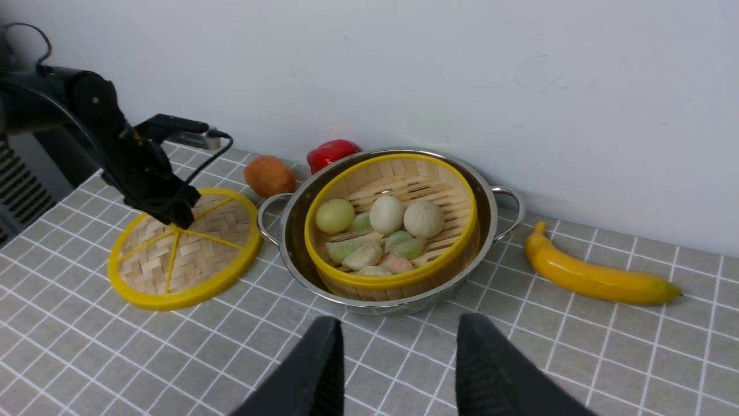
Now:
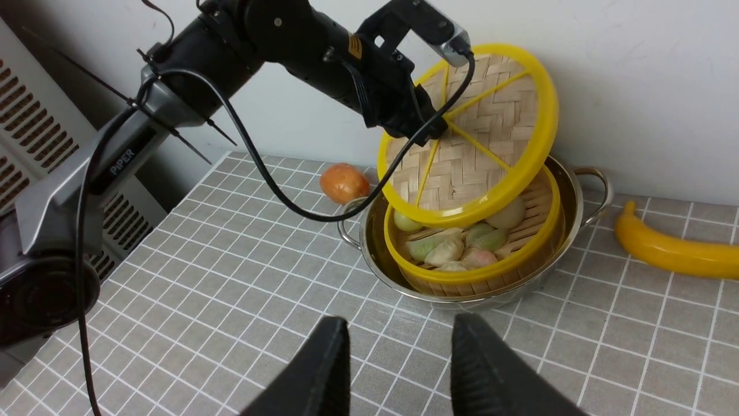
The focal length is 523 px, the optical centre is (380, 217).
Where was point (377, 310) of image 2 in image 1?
[292, 308]
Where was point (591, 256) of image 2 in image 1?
[502, 271]
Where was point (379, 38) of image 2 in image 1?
moved
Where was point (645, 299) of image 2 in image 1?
[547, 315]
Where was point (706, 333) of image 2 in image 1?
[598, 351]
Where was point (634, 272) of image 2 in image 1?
[539, 289]
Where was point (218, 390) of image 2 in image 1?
[113, 380]
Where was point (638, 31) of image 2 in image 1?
[563, 63]
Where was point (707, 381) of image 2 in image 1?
[595, 396]
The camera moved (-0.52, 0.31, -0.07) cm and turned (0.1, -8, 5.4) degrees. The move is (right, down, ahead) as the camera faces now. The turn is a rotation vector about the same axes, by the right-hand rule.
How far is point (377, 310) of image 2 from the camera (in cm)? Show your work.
In image 1: (292, 308)
Lens distortion: small
Corrected for the turn = (292, 308) rotated by (-0.1, 8, -5.4) degrees = (375, 312)
Parallax in x = 375 - 377 = -2 px, too small to triangulate
Depth by eye ≈ 68.0 cm
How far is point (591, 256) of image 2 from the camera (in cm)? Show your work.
In image 1: (502, 271)
Lens distortion: small
Corrected for the turn = (502, 271) rotated by (-0.1, 8, -5.4) degrees = (587, 259)
Parallax in x = 587 - 591 = -4 px, too small to triangulate
Depth by eye ≈ 63.8 cm
